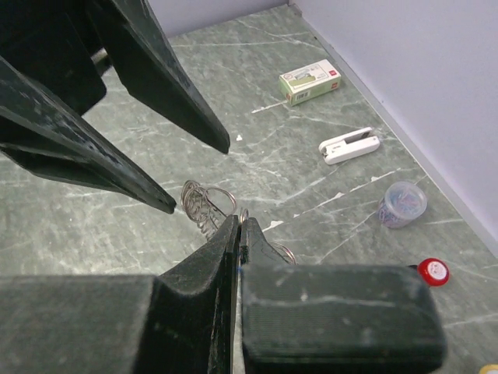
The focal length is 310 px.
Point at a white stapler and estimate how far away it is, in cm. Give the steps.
Position in the image: (356, 143)
Edges: (322, 154), (377, 137)
Apparent size = √((377 - 322)² + (154 - 137)²) = 58 px
True size ≈ 10.2 cm
Distance = focal length × true size / apparent size = 310 × 10.2 / 58 = 54.5 cm
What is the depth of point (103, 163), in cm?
12.0
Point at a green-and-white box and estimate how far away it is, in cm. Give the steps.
Position in the image: (312, 81)
Edges: (282, 92), (338, 71)
Apparent size = √((338 - 282)² + (92 - 71)²) = 60 px
True size ≈ 11.9 cm
Distance = focal length × true size / apparent size = 310 × 11.9 / 60 = 61.5 cm
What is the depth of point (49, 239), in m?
0.481
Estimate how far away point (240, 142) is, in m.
0.566
